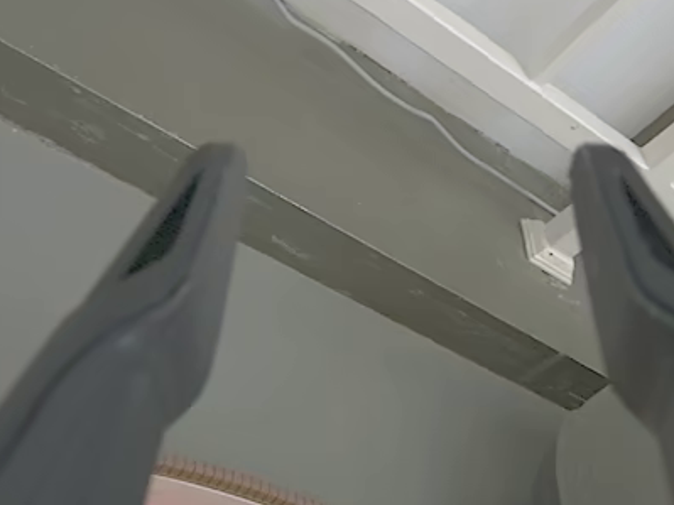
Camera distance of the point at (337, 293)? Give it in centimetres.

87.2

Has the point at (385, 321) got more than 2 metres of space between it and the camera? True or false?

False.

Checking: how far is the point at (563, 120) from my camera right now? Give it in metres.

0.874

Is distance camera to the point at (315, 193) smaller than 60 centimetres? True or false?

False.

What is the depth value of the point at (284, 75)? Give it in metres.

0.922

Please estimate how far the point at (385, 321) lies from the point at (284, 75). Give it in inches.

11.6

